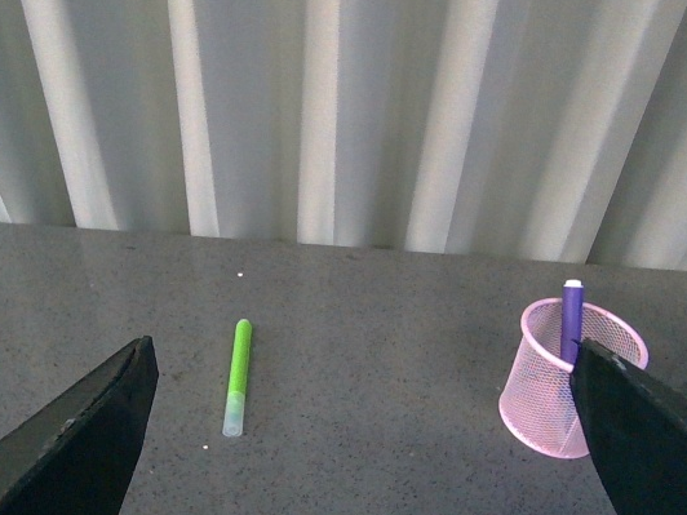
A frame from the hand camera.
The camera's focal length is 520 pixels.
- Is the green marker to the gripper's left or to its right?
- Left
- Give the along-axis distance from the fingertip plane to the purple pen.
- 26.2 cm
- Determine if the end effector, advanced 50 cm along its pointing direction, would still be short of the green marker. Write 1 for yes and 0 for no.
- 0
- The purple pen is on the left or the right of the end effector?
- Right
